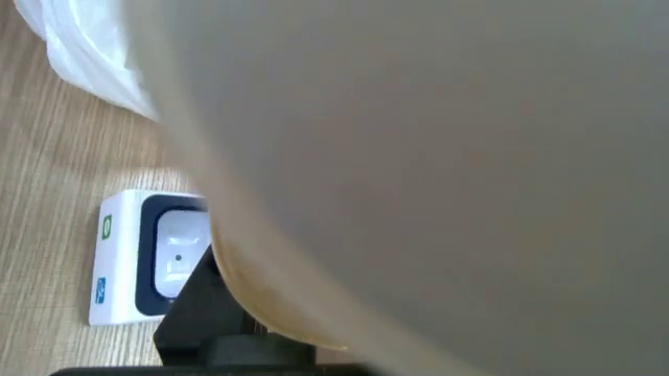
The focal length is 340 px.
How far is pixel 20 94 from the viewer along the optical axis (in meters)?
0.26

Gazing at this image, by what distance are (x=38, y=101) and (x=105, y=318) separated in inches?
6.92

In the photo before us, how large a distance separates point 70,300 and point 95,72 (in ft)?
0.55

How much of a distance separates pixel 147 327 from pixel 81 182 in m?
0.13

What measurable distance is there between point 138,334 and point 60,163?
14.9cm

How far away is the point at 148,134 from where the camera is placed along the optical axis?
0.32 m

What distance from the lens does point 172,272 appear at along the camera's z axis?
246mm

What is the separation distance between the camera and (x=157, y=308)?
0.767 feet

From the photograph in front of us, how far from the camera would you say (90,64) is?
238mm

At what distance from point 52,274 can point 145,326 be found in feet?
0.26

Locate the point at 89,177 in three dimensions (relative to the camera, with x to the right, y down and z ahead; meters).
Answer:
(-0.198, -0.008, 0.275)

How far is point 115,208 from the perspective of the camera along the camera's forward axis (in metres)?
0.25

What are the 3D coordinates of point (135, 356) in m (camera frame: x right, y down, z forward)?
(-0.156, 0.134, 0.268)

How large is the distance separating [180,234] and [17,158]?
12.8 cm

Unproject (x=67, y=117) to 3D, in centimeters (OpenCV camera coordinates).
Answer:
(-21.5, -5.6, 27.5)

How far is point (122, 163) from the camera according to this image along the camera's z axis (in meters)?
0.30

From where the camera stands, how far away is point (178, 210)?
0.26m

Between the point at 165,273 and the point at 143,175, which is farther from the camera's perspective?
the point at 143,175

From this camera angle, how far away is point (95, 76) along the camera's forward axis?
246 millimetres

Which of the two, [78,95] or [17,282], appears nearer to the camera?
[17,282]
